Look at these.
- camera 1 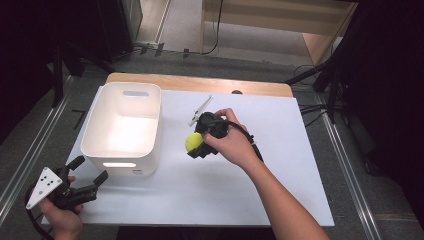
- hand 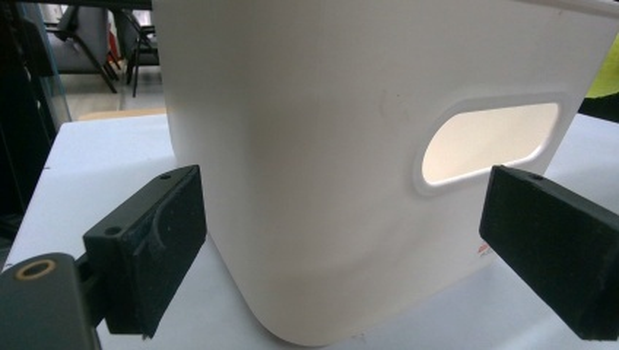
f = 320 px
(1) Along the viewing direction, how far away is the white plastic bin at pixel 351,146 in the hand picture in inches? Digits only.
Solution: 4.0
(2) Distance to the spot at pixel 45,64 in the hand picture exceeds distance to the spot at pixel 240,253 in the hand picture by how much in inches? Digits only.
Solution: 37.4
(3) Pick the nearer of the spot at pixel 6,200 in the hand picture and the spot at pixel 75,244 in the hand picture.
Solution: spot at pixel 75,244 in the hand picture
